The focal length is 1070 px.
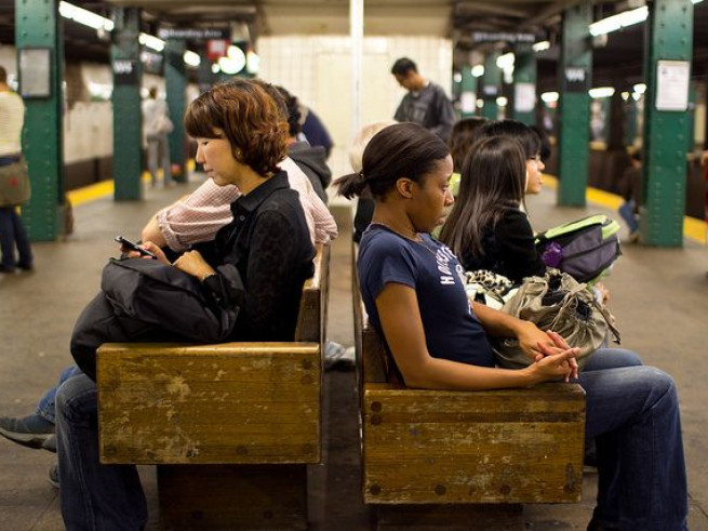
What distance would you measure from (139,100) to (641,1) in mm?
7741

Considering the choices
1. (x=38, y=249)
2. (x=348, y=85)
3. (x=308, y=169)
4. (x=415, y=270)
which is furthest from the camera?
(x=348, y=85)

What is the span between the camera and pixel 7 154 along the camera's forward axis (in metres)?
8.41

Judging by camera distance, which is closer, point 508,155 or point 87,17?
point 508,155

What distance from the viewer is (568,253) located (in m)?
3.53

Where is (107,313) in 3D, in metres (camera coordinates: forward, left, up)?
(2.84, 0.65, -0.13)

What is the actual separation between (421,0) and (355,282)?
8.61 metres

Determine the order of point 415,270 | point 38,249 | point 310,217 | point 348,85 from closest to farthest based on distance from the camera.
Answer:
point 415,270
point 310,217
point 38,249
point 348,85

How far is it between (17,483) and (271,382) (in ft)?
4.68

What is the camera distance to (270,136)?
2887mm

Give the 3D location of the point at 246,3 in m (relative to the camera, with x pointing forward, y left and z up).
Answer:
(13.58, 1.35, 3.31)

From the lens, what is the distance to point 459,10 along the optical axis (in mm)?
14535

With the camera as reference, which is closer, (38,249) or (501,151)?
(501,151)

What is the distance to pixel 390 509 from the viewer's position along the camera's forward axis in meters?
2.88

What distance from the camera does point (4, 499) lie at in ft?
11.7

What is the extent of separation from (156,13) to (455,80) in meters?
25.5

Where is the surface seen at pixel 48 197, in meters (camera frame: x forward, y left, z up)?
(10.39, 2.97, 0.66)

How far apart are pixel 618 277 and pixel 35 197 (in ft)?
18.2

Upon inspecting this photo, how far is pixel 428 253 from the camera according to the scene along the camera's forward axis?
271cm

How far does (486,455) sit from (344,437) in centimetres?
163

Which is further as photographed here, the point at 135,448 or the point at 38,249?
the point at 38,249

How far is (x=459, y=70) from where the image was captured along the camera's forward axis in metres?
32.3

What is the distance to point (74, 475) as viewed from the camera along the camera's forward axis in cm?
286
